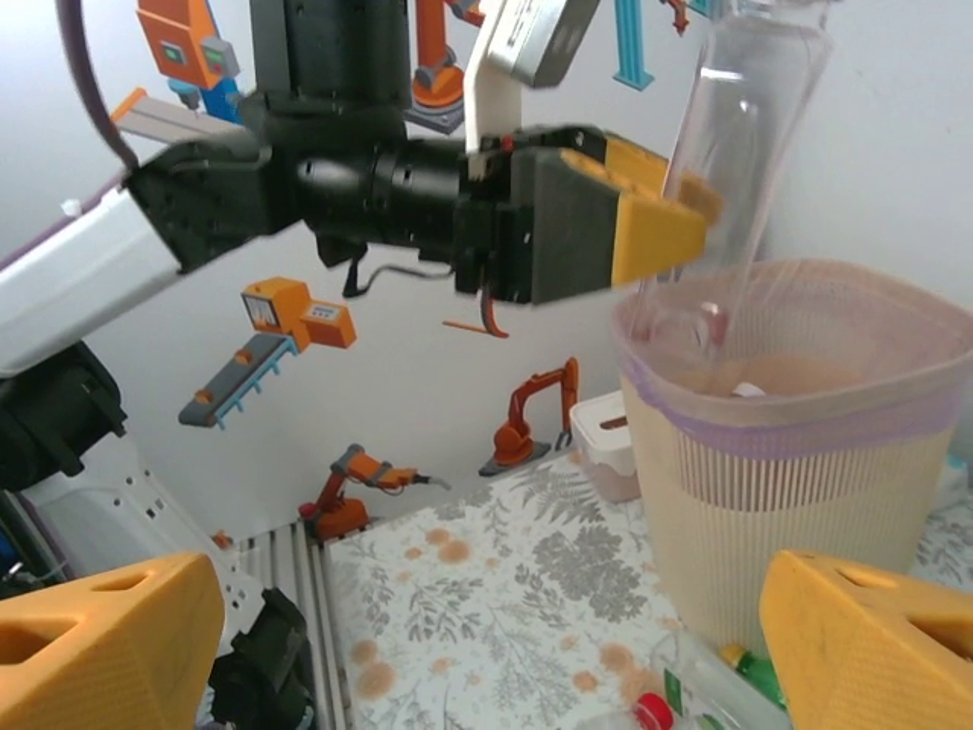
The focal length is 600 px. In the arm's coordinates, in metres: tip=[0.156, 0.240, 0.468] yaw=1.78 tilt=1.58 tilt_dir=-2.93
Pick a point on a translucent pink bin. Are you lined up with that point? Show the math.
Translucent pink bin: pixel (791, 457)
Where the gripper would land if it went straight down: below the image
Offset right in the image ≈ 0.180 m
Offset up in the image ≈ 0.278 m
Image right, in the arm's axes = (cos(yaw), sin(yaw)) = (cos(1.78), sin(1.78)) = (-0.208, 0.978)
Image up, in the arm's axes = (-sin(yaw), cos(yaw)) = (-0.978, -0.208)
Move = offset right · image right + offset up · image up = 0.180 · (-0.208, 0.978) + 0.278 · (-0.978, -0.208) = (-0.309, 0.118) m
Goal = tip + move = (0.156, 0.240) + (-0.309, 0.118) = (-0.153, 0.358) m
Length of the move = √((-0.309)² + 0.118²) = 0.331 m
Lined up (within 0.02 m)? 0.331 ≥ 0.02, so no
